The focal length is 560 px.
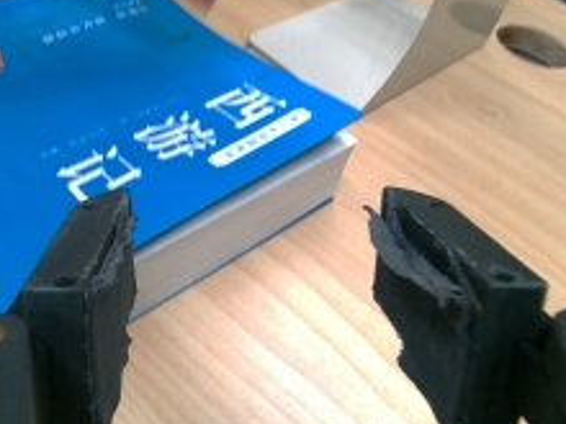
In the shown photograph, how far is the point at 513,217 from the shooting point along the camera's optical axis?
27.1 centimetres

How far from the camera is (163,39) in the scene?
247 millimetres

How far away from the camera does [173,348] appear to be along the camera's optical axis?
0.189m

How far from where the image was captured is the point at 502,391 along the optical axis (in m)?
0.079

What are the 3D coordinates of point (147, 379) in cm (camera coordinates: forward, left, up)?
(18.0, 4.4, -5.4)

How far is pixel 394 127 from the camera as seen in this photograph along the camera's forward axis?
0.971ft

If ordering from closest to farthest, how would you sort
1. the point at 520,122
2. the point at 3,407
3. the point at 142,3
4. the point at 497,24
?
the point at 3,407, the point at 142,3, the point at 520,122, the point at 497,24

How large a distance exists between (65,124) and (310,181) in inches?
3.77

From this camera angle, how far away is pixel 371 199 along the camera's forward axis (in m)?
0.258

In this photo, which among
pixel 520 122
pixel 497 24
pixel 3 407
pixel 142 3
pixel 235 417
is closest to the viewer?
pixel 3 407

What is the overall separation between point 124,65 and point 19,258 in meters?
0.106

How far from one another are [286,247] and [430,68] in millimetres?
158

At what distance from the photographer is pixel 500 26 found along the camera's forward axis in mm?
394

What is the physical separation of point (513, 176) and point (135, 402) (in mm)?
211

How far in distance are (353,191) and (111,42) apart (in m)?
0.127

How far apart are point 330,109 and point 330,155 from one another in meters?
0.018

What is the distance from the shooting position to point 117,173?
0.186 m

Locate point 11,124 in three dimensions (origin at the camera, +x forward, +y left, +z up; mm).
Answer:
(194, 100, 32)

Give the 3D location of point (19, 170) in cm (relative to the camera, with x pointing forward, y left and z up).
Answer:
(18.0, 9.0, 1.4)

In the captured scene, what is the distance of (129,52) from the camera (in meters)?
0.237

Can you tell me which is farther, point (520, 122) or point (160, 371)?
point (520, 122)

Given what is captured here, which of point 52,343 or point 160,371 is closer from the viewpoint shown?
point 52,343

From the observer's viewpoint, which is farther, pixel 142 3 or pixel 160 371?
pixel 142 3
